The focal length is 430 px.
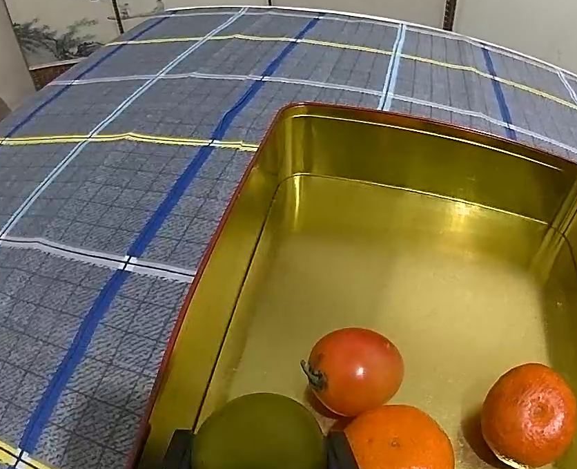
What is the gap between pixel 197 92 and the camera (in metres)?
0.337

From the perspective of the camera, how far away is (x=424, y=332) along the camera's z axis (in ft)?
0.570

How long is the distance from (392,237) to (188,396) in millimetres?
129

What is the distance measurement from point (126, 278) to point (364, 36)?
0.384m

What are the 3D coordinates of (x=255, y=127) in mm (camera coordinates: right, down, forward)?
(-22, -76, 291)

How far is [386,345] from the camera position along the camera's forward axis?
14.1 centimetres

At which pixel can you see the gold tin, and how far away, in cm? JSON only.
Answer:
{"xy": [427, 155], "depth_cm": 21.6}

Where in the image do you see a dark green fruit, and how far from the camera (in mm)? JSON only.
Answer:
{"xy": [260, 466], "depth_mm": 87}

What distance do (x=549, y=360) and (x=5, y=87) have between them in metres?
1.805

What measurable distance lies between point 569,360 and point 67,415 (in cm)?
22.8

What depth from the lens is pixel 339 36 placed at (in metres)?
0.438

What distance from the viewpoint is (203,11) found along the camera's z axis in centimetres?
53.8

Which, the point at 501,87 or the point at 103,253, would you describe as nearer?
the point at 103,253

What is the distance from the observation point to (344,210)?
8.81 inches

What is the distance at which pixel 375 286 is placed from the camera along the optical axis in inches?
7.49

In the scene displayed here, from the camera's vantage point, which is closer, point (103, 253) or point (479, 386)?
point (479, 386)

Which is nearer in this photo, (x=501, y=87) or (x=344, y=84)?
(x=344, y=84)

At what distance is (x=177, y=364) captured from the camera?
0.117m

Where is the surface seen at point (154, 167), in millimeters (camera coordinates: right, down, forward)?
(-84, -45, 262)
